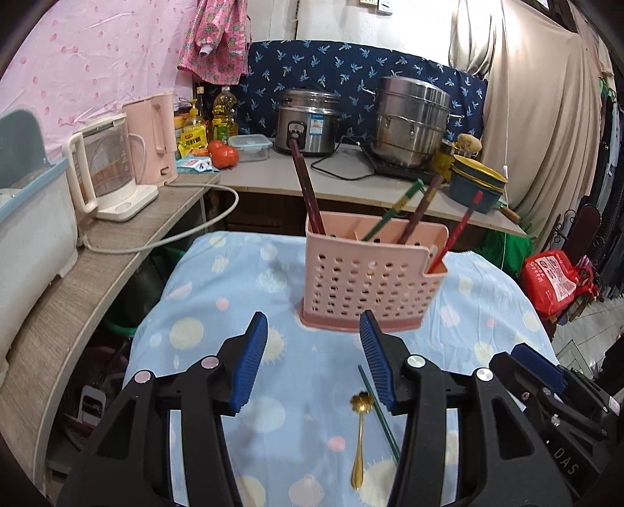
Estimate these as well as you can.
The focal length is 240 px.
Operator: Please tell me the depth of the point at [229, 124] as seen from the camera.
A) 56.1 centimetres
B) 82.4 centimetres
Robot: B
Operator: Guess how far the point at [272, 156] is from the lens.
A) 84.1 centimetres
B) 181.1 centimetres
C) 39.0 centimetres
D) 390.1 centimetres
Robot: A
Operator: Would you say the point at [224, 60] or the point at [470, 293] is farther from the camera?
A) the point at [224, 60]
B) the point at [470, 293]
Robot: A
Operator: What's the camera depth reading for the point at [109, 217]?
A) 68.5 centimetres
B) 36.2 centimetres
Robot: B
Operator: distance camera the point at [190, 81]
A) 107.8 centimetres
B) 76.0 centimetres
C) 37.8 centimetres
D) 53.6 centimetres
Robot: B
